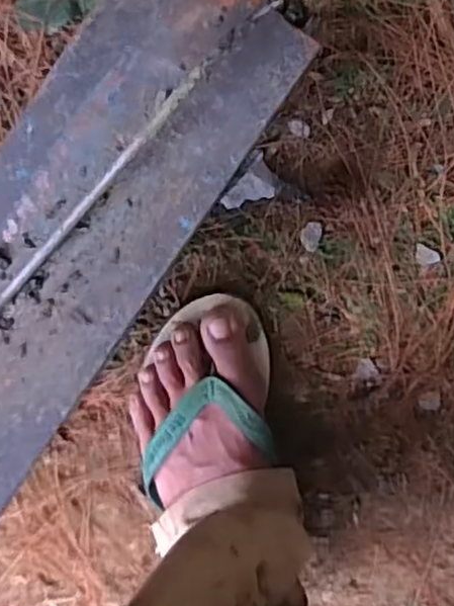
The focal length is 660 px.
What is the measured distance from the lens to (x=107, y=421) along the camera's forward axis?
589 mm

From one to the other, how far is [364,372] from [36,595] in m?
0.331

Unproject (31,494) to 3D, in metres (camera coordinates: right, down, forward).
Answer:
(-0.154, 0.147, 0.603)

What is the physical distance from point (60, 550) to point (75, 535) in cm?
1.9

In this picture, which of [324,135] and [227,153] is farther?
[324,135]

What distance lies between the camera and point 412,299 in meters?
0.543

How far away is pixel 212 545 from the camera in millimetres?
449

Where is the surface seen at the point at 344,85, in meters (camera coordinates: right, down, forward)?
(0.091, -0.169, 0.487)

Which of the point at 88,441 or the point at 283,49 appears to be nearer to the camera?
the point at 283,49

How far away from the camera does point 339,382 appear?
0.567 m

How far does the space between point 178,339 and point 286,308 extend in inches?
3.57

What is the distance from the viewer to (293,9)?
11.66 inches

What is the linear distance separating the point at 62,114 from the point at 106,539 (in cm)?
41.1

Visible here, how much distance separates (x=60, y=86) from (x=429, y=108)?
28.9cm

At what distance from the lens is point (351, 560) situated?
2.032ft

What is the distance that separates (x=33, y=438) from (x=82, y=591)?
12.44 inches

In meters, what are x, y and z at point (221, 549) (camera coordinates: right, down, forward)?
(0.000, 0.147, 0.452)

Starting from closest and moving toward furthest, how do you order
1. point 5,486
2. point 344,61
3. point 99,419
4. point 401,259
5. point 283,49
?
point 283,49
point 5,486
point 344,61
point 401,259
point 99,419

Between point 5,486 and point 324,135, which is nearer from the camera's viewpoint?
point 5,486

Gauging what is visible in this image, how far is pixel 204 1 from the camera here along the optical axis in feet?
0.970

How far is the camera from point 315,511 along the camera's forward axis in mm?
602

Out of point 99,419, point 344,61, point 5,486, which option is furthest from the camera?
point 99,419

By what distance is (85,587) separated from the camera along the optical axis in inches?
24.96
